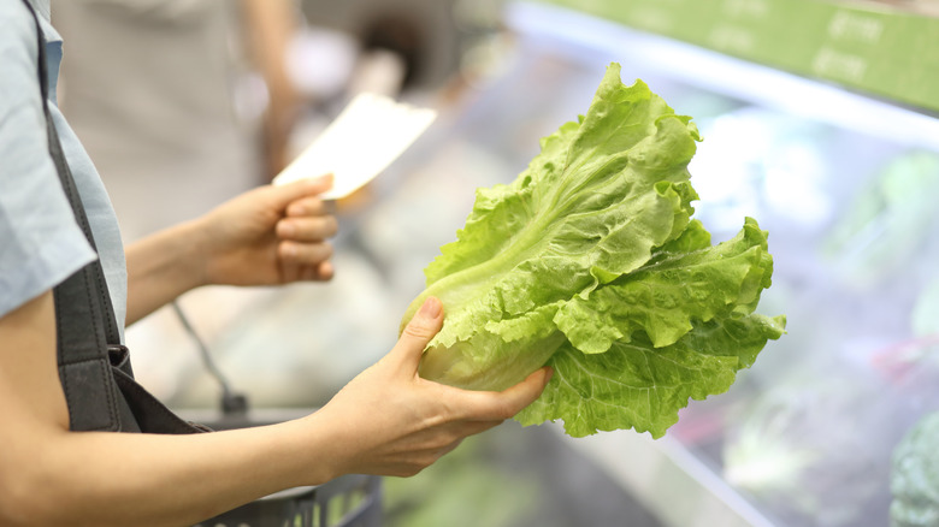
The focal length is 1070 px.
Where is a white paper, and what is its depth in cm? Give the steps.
Pixel: (359, 143)
Edges: (276, 184), (429, 108)
Size in pixels = √((429 - 276)² + (184 - 108)²) = 171 px
True size ≈ 15.0 cm
Depth = focal length · true size / size in pixels = 1070 · 15.0 / 171 = 93.9 cm
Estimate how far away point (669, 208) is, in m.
0.662
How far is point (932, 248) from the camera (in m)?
0.908
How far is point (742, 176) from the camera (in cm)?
111.8
